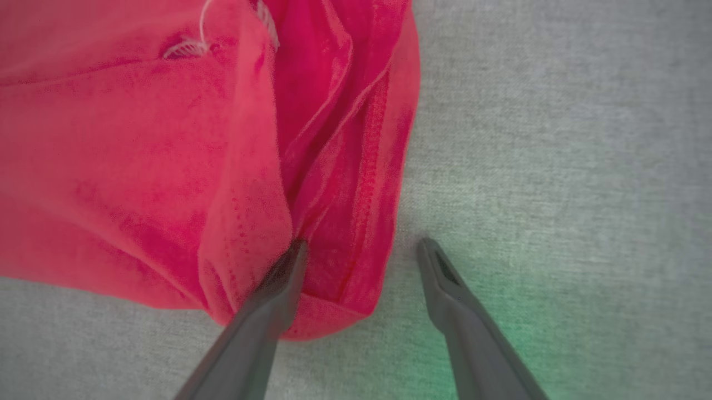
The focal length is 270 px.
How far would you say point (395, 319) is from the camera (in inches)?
3.84

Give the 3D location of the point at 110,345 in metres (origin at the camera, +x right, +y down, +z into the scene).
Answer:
(-0.110, 0.066, 0.119)

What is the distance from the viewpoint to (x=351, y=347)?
0.100m

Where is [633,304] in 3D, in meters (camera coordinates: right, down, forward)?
(0.091, 0.035, 0.086)

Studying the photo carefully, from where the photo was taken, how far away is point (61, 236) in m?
0.116

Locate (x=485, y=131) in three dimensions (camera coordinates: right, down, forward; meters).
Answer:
(0.046, -0.024, 0.097)

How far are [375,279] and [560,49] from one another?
105mm

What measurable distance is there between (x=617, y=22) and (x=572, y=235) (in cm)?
7.9

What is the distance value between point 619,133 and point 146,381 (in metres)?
0.210

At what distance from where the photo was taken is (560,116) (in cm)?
9.3

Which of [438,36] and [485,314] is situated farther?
[438,36]

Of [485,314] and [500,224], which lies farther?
[500,224]

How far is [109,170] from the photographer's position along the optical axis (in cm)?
11.3

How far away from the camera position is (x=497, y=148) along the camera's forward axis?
0.096 m

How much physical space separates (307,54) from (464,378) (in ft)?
0.368

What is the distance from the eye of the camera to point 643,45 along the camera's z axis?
92mm

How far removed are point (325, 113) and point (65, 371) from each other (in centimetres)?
17.5

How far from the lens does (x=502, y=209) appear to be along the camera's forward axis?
94 millimetres

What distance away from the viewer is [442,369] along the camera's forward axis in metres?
0.095

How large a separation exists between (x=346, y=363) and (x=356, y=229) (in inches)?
1.94
